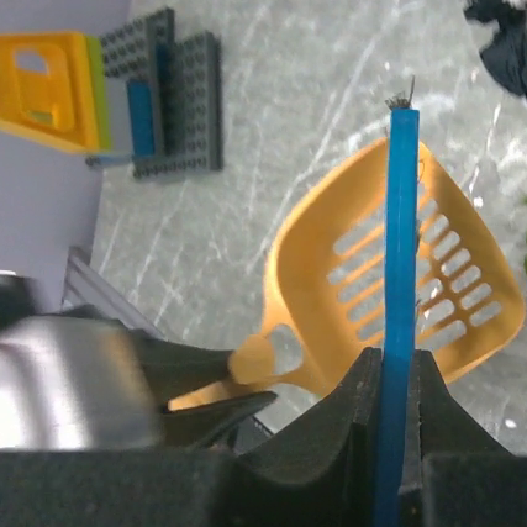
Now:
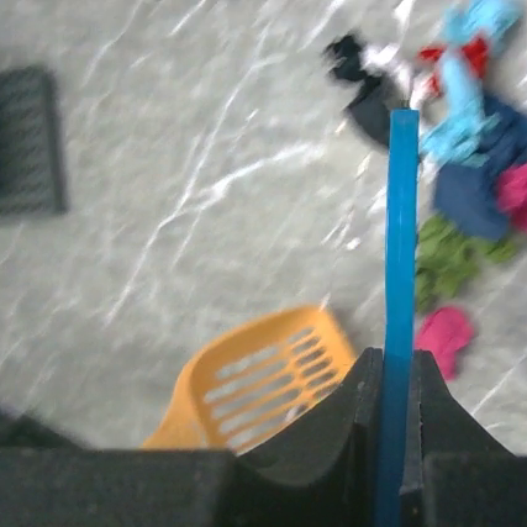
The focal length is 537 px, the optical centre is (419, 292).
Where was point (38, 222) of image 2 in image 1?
[199, 179]
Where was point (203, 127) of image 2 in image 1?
[341, 81]
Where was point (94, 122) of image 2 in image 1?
[249, 82]
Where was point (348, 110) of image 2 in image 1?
[480, 55]
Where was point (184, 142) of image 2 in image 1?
[323, 98]
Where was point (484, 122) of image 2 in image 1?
out of view
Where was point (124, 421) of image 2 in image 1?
hidden
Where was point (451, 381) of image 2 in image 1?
out of view
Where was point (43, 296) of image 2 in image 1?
[199, 247]
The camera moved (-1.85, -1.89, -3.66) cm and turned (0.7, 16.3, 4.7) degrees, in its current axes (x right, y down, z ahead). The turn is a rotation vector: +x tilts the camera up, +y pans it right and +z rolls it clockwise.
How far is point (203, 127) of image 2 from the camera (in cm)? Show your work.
Match in image 1: (341, 81)
Lens distortion: small
Corrected for the turn = (341, 81) rotated by (-0.7, -16.3, -4.7) degrees = (155, 84)
Shift in x = 155 - 203 = -48 px
Pixels from centre = 155 - 419 = -264 px
Depth = (focal length * move right - pixels from centre * move ahead) / shift = (537 * (-1.85) - (-264) * (-3.66)) / (-48) = (-993.45 - 966.24) / (-48) = -1959.69 / (-48) = 40.8 cm
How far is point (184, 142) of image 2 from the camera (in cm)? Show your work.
Match in image 1: (323, 98)
Lens distortion: small
Corrected for the turn = (323, 98) rotated by (-0.7, -16.3, -4.7) degrees = (135, 102)
Shift in x = 135 - 184 = -49 px
Pixels from centre = 135 - 419 = -284 px
Depth = (focal length * move right - pixels from centre * move ahead) / shift = (537 * (-1.85) - (-284) * (-3.66)) / (-49) = (-993.45 - 1039.44) / (-49) = -2032.89 / (-49) = 41.5 cm
